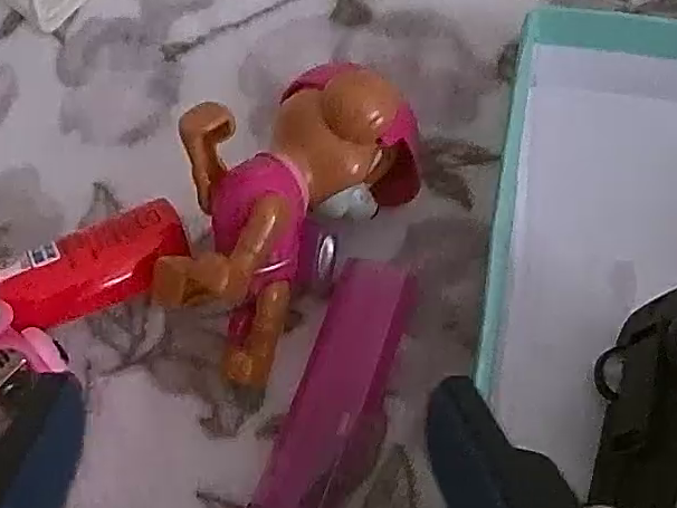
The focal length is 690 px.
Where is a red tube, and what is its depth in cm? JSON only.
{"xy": [89, 271], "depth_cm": 16.4}
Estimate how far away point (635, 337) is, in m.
0.133
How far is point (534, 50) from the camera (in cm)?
16.9
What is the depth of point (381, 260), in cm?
17.5
